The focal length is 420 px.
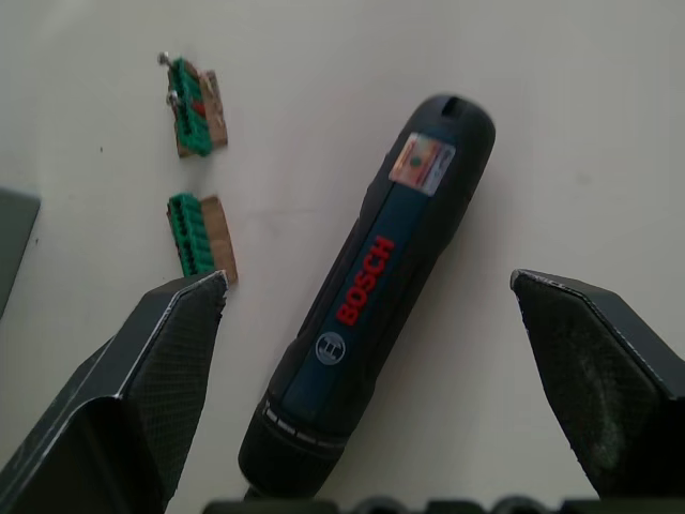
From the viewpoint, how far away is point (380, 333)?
0.147m

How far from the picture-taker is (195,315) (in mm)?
82

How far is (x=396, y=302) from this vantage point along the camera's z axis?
5.80 inches

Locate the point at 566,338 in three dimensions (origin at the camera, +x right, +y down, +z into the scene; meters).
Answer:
(0.043, 0.016, 0.080)

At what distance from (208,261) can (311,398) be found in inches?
3.51

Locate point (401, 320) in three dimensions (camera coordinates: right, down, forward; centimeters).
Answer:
(2.2, 2.4, 15.1)

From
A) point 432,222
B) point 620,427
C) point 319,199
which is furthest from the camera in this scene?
point 319,199

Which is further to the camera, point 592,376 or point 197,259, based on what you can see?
point 197,259

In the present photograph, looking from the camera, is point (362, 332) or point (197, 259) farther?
point (197, 259)

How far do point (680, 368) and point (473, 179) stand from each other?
100 mm

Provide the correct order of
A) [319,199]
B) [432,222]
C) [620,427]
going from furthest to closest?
[319,199]
[432,222]
[620,427]

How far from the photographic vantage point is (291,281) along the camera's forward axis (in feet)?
0.630

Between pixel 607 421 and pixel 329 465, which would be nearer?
pixel 607 421

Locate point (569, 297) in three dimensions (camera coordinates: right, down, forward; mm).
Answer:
(43, 8, 79)

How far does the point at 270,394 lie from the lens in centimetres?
15.7

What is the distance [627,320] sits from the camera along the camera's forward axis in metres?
0.069

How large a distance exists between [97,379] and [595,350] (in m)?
0.080

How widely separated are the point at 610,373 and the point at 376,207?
96 millimetres

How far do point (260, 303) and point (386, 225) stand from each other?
0.079 meters

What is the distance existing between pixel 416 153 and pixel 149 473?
4.83 inches

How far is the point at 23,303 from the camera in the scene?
240mm

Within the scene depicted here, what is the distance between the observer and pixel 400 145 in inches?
6.05

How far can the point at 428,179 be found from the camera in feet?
0.478
